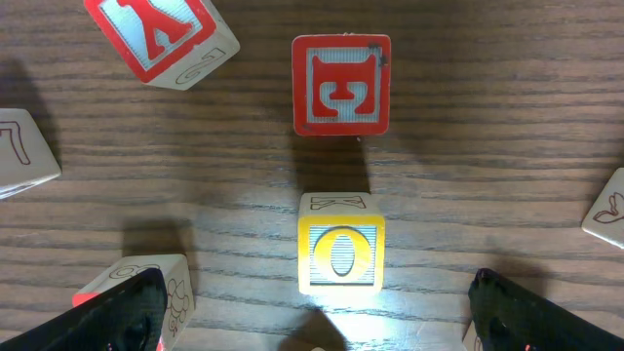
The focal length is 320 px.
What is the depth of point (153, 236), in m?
0.140
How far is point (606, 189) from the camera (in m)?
0.132
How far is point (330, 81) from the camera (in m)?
0.097
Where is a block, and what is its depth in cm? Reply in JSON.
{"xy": [172, 38], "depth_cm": 9.5}
